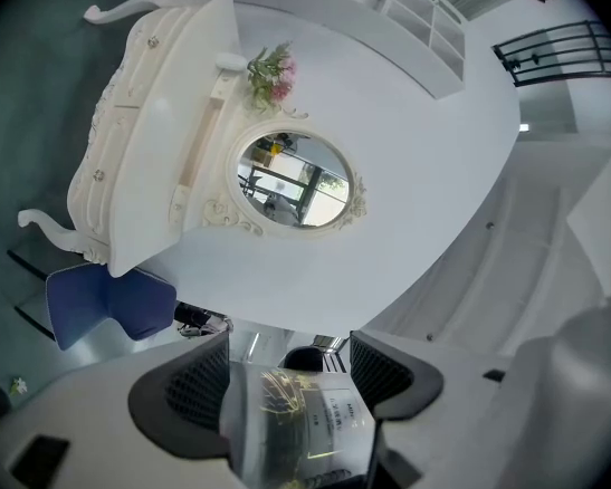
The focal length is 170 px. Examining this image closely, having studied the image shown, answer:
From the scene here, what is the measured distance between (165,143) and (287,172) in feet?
1.695

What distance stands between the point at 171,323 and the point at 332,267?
0.964m

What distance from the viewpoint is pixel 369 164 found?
2.559 feet

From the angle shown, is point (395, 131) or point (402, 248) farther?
point (402, 248)

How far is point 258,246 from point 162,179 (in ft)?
1.647

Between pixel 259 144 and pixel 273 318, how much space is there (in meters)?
0.972

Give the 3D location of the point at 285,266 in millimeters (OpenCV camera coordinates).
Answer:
(-104, 114, 868)

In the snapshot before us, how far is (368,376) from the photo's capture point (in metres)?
0.067

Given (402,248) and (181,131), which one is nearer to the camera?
(181,131)

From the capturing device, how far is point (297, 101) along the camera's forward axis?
634mm

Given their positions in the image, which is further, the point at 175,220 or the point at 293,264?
the point at 293,264

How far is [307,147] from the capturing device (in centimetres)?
74.3

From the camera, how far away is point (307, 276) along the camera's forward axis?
0.915 meters

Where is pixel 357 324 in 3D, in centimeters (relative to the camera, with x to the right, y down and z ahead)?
(39.2, 57.9, 114.1)

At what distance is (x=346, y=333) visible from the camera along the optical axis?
1158mm

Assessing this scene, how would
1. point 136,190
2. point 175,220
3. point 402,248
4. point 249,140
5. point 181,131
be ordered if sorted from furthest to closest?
point 402,248, point 249,140, point 175,220, point 181,131, point 136,190

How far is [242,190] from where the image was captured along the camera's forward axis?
733 mm

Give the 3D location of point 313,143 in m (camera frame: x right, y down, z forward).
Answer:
(0.044, -0.479, 0.738)

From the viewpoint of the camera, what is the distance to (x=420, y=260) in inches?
41.73

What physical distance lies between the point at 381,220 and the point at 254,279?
76.0cm

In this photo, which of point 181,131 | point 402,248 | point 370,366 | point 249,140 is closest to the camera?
point 370,366

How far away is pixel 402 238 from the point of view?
958 millimetres

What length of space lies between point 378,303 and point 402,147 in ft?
3.201
